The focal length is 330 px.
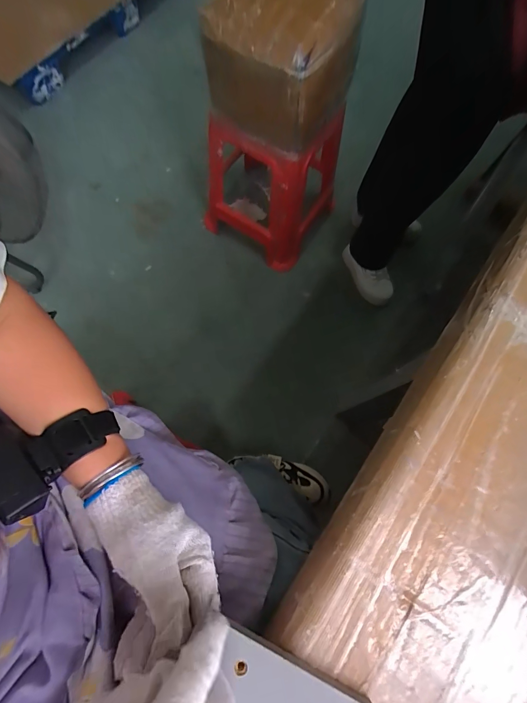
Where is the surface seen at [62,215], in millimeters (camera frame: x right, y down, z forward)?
(-776, -523, 1306)

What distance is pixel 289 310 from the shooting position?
1104 mm

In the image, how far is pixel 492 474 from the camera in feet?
0.861

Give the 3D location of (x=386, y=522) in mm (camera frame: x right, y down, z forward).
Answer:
(94, 131, 251)

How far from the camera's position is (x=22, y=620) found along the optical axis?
0.889ft

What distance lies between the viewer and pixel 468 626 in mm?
232

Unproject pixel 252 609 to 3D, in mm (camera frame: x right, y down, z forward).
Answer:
(-9, 225, 284)

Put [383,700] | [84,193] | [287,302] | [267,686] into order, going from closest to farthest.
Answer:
1. [383,700]
2. [267,686]
3. [287,302]
4. [84,193]

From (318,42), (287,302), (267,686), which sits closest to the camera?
(267,686)

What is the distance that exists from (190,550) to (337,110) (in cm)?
97.5

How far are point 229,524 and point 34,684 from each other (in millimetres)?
195

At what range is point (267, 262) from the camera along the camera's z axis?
1.113 metres

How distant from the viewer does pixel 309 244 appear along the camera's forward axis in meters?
1.178

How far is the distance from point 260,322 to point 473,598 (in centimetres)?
94.4

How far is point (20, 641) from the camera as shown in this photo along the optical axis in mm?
270

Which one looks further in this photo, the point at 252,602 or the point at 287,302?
the point at 287,302

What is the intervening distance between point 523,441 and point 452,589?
12.9 cm

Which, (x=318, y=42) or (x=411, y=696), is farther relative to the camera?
(x=318, y=42)

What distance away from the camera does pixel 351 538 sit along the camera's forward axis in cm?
25.0

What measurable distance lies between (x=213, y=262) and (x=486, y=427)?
1.050 m

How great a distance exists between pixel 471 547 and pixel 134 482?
0.877ft

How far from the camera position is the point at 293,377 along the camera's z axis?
116.0cm

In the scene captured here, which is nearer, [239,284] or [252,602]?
[252,602]
